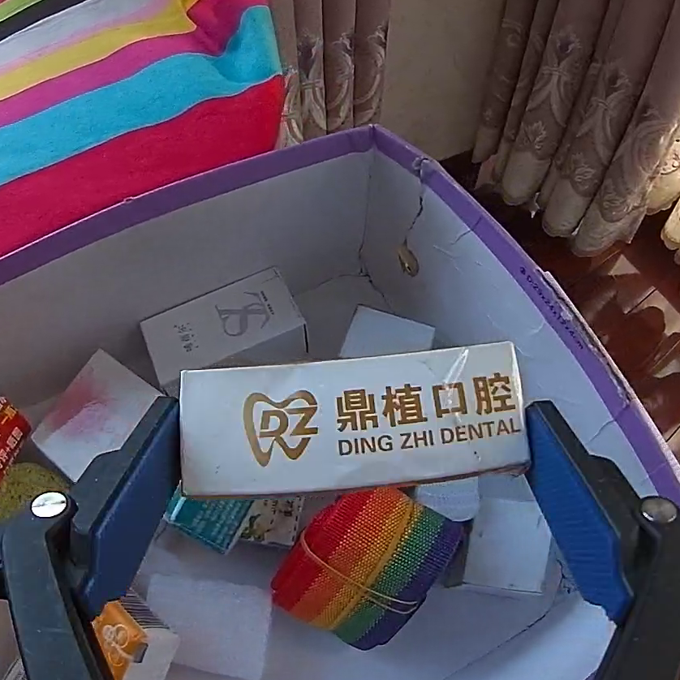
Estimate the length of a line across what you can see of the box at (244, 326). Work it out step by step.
Actual size ≈ 8.2 cm
Endpoints: (151, 360), (297, 308)
Size in pixels = sqrt((297 - 151)^2 + (360 - 308)^2) = 155 px
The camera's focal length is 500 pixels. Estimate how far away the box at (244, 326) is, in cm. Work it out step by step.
Distance from the camera = focal length * actual size / size in pixels = 500 * 8.2 / 155 = 26.5 cm
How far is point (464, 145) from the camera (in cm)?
102.0
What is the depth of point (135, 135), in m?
0.237
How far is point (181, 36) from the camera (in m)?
0.301
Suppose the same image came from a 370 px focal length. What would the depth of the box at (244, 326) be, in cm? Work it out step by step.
Distance from the camera = focal length * actual size / size in pixels = 370 * 8.2 / 155 = 19.6 cm
